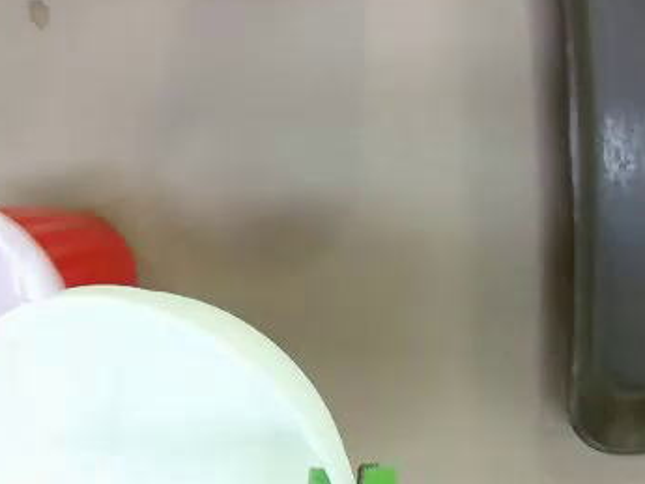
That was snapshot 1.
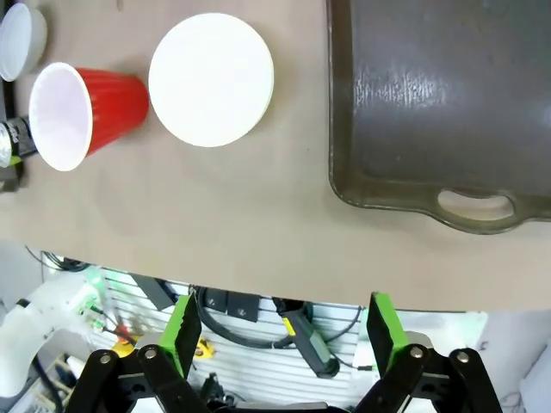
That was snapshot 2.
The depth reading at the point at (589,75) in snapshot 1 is 27.3cm.
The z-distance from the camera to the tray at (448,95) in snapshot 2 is 23.1cm.
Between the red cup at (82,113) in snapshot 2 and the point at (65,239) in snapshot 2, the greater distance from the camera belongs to the point at (65,239) in snapshot 2.
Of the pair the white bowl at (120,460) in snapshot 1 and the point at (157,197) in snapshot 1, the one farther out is the point at (157,197) in snapshot 1.
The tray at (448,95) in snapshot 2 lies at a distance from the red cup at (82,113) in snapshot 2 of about 31.3cm.
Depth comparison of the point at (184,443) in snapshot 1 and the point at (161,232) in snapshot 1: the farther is the point at (161,232) in snapshot 1.
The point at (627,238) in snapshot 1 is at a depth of 28.3cm.
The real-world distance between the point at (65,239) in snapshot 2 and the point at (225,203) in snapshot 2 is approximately 31.8cm.
